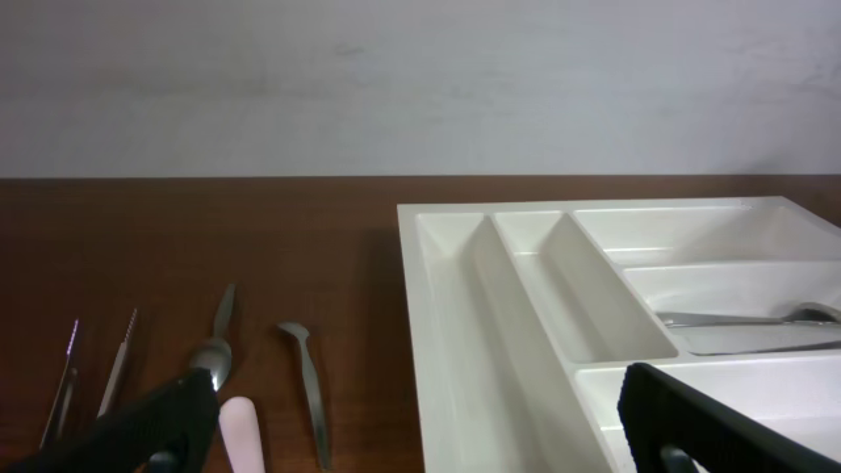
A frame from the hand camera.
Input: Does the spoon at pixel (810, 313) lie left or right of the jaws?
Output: right
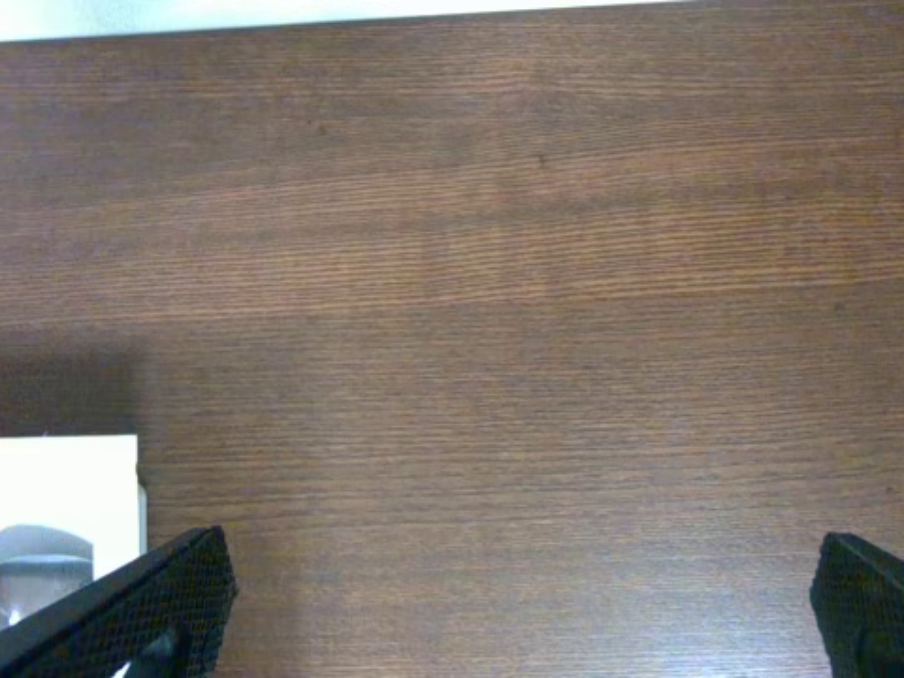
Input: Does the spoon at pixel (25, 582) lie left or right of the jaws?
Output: left
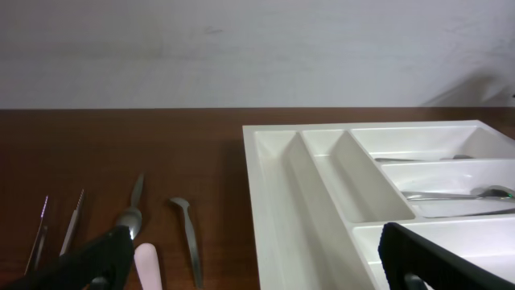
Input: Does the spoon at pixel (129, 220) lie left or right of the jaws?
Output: left
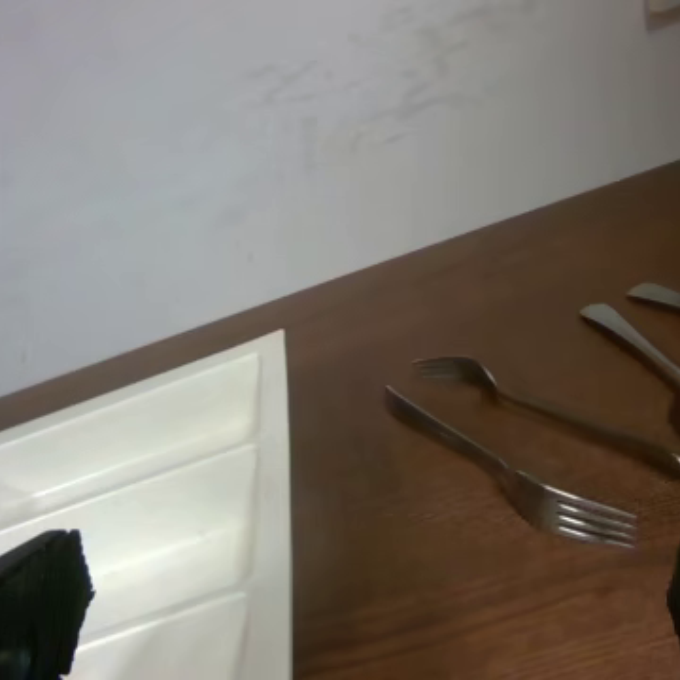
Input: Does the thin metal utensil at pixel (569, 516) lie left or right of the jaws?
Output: right
